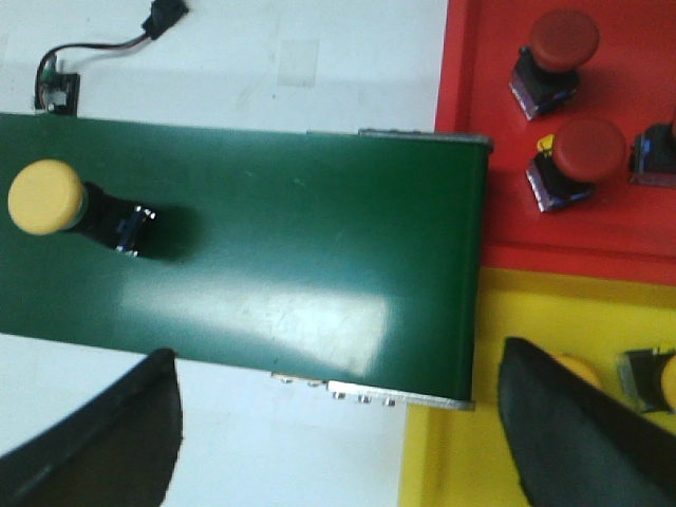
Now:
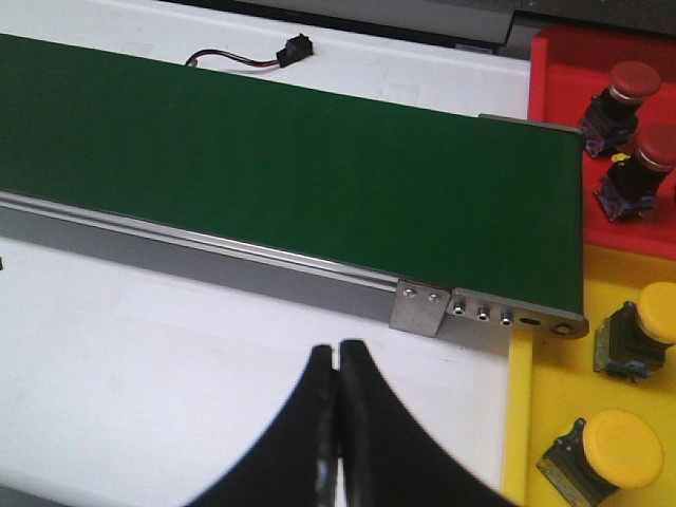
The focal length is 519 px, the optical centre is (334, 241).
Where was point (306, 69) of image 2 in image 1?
[183, 36]
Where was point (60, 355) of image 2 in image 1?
out of view
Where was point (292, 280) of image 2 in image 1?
hidden
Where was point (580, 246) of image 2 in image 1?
[470, 309]
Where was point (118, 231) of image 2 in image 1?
out of view
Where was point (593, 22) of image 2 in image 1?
out of view
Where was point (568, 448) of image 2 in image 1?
out of view
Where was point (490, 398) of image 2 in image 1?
[400, 441]
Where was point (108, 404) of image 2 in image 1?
hidden
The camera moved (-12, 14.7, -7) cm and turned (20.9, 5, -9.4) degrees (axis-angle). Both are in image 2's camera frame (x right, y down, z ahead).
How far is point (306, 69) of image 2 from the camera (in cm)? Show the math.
In image 1: (183, 36)
Lens distortion: small
With the camera's turn undone = (183, 36) rotated by (-20.9, -5, 9.4) degrees = (165, 208)
Shift in x = 165 - 306 = -141 px
Pixels from centre = 165 - 334 = -169 px
Depth = (focal length * move right - pixels from centre * move ahead) / shift = (519 * (-12) - (-169) * (-7)) / (-141) = (-6228 - 1183) / (-141) = -7411 / (-141) = 52.6 cm
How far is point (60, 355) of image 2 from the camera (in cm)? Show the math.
In image 1: out of view, so can't triangulate
Depth by eye ~ 36.6 cm
